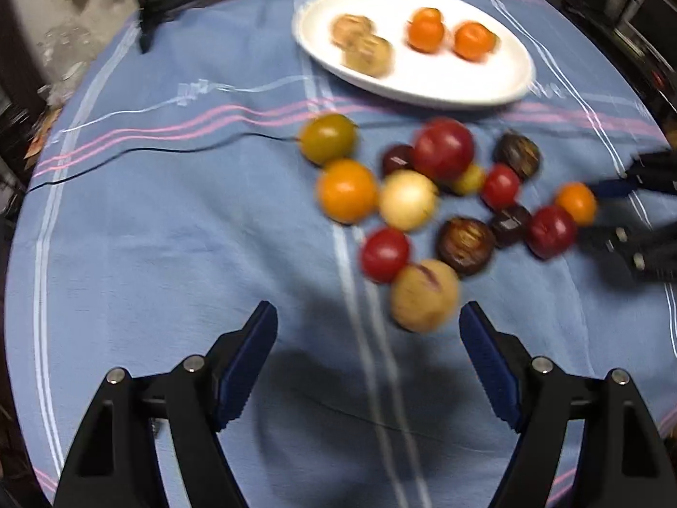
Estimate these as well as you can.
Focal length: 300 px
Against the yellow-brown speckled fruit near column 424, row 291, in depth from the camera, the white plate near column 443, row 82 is farther.
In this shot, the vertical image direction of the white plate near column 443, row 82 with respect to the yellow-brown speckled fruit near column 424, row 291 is up.
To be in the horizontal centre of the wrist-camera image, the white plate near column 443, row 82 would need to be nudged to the left.
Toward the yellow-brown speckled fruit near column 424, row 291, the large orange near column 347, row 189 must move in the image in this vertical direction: down.
